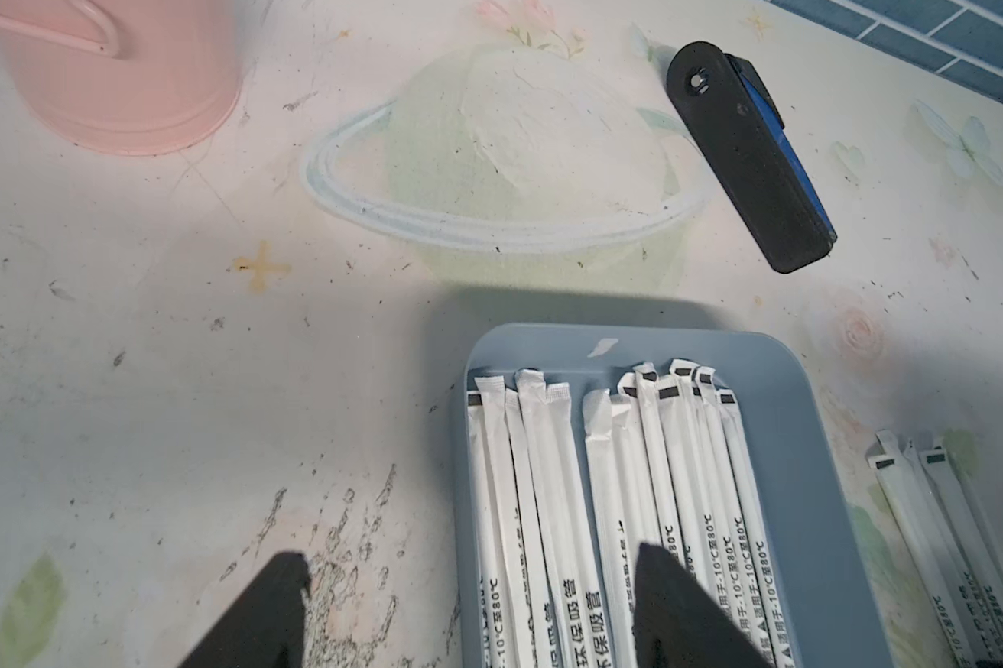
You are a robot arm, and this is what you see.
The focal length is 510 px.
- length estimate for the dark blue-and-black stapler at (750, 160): 0.160 m
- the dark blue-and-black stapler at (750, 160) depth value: 0.341 m
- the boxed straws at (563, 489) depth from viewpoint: 0.227 m
